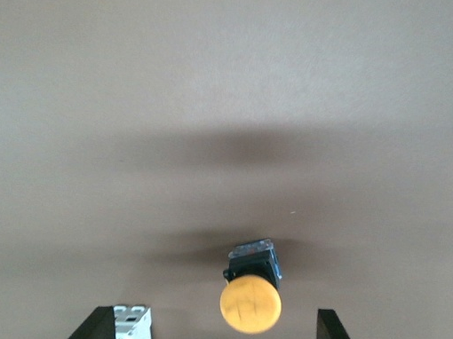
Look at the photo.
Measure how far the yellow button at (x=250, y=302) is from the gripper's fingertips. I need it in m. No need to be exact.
Around 0.06 m
